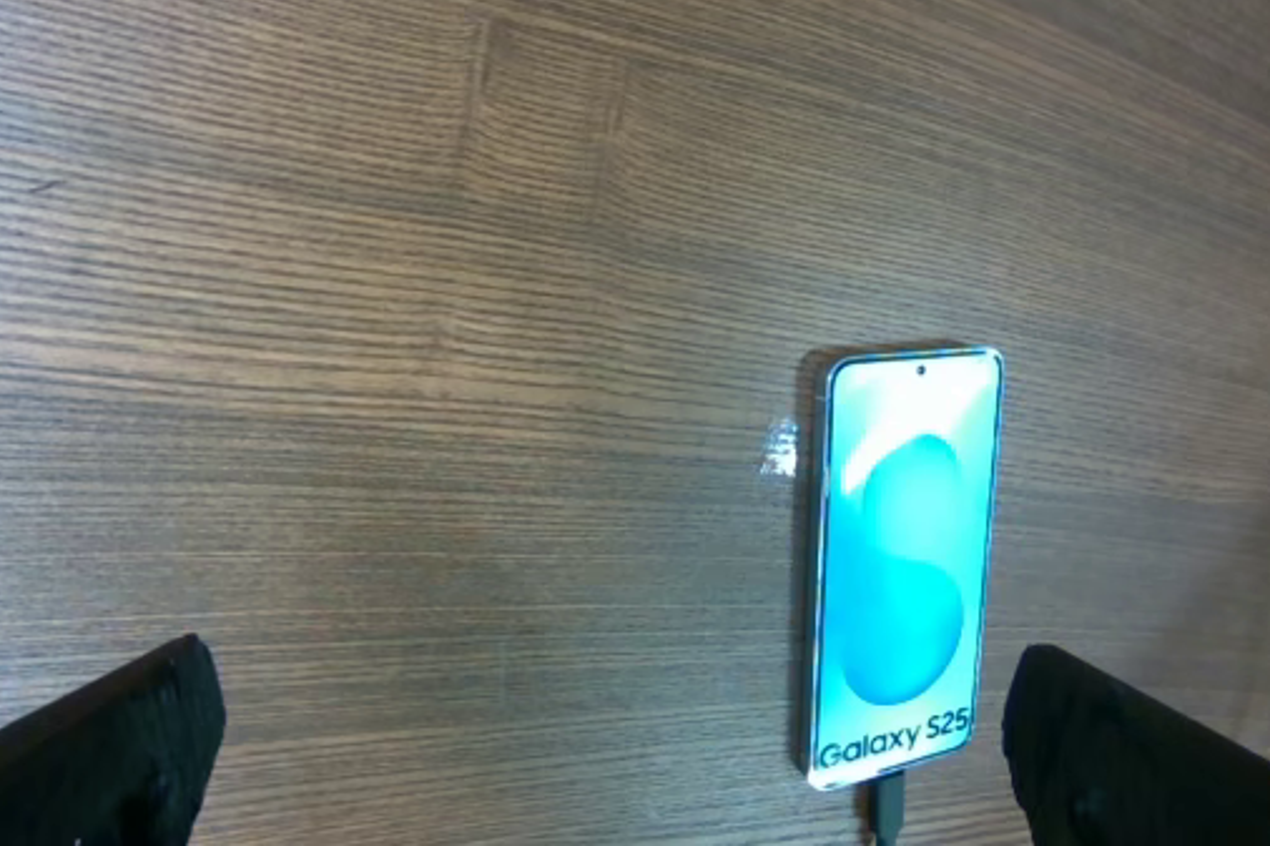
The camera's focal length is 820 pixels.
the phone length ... 14.5 centimetres.
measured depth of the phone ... 25.7 centimetres.
